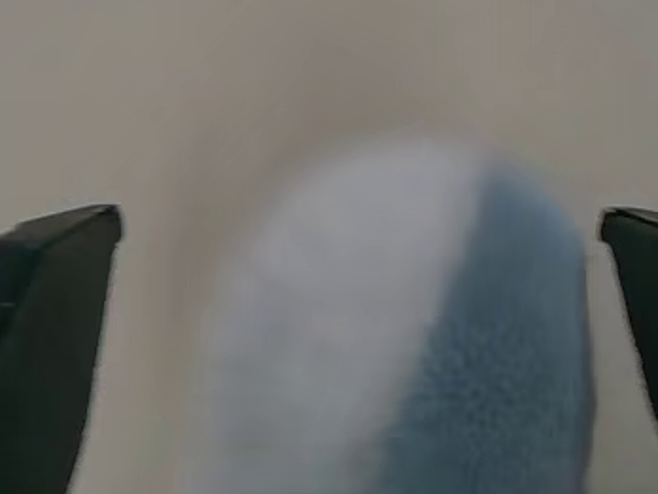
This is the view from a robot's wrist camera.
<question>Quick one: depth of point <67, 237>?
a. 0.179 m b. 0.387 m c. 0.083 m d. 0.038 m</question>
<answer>c. 0.083 m</answer>
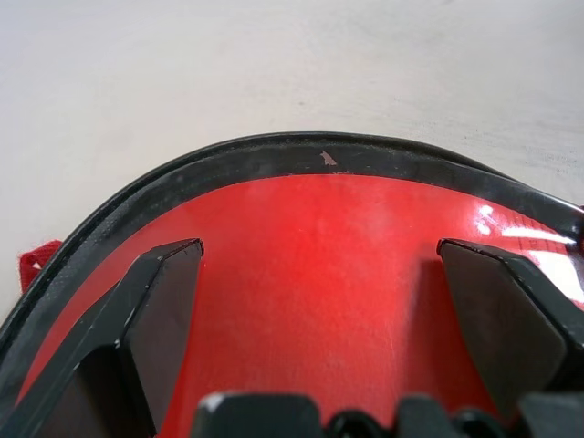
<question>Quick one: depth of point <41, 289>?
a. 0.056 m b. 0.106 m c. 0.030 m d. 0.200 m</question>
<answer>b. 0.106 m</answer>
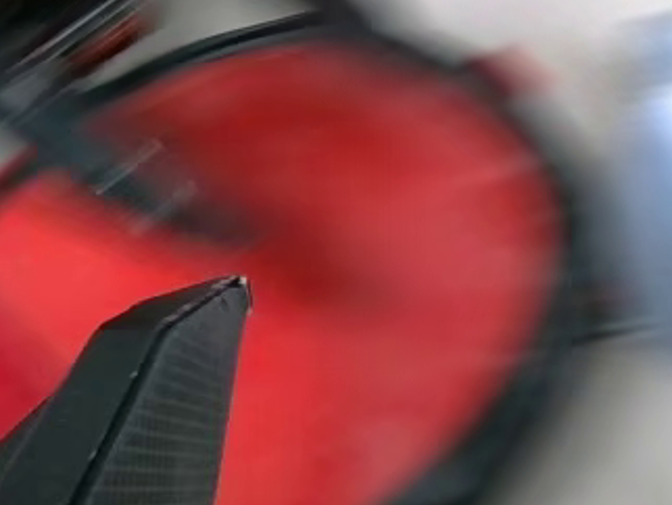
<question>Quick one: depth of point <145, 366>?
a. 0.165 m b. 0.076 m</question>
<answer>b. 0.076 m</answer>
